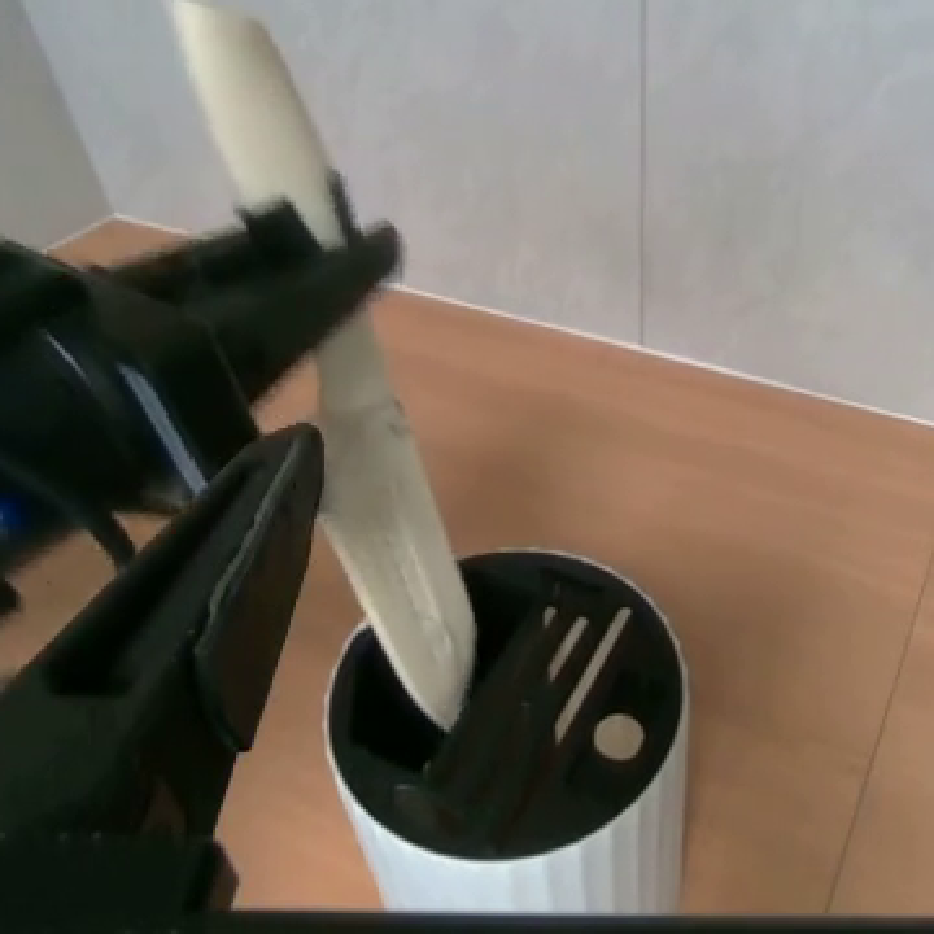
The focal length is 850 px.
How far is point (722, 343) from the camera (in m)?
0.808
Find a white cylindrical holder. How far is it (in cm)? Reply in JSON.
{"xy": [514, 813], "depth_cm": 31.4}
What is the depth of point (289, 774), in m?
0.541
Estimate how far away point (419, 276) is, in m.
0.945
